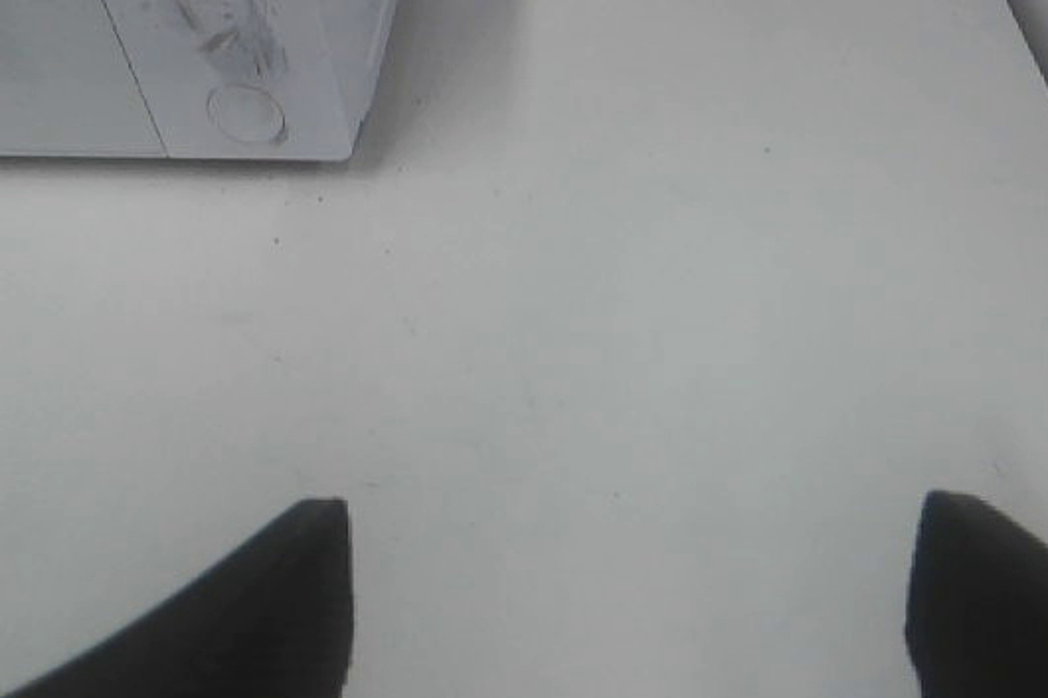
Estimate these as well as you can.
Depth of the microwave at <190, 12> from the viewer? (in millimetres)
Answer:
Close to 425 millimetres.
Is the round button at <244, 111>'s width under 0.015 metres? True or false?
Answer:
False
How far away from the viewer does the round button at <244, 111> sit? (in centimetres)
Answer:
Its depth is about 48 centimetres.
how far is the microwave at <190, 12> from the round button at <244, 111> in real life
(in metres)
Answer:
Estimated: 0.07 metres.
